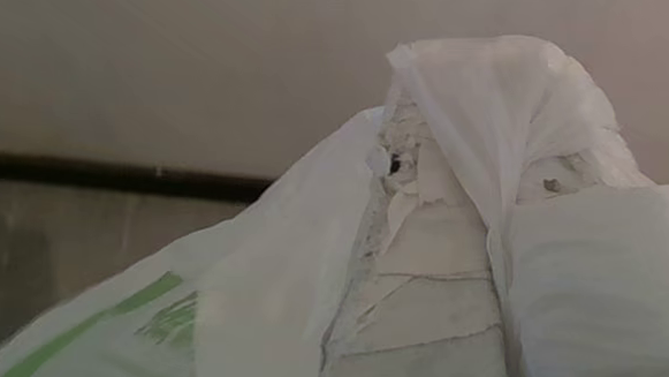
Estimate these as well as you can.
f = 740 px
The picture puts the spot at pixel (x=44, y=91) at a depth of 72.1 cm.
The picture puts the spot at pixel (x=633, y=111) at a depth of 59.1 cm.
The picture puts the spot at pixel (x=45, y=232) at a depth of 84.6 cm.
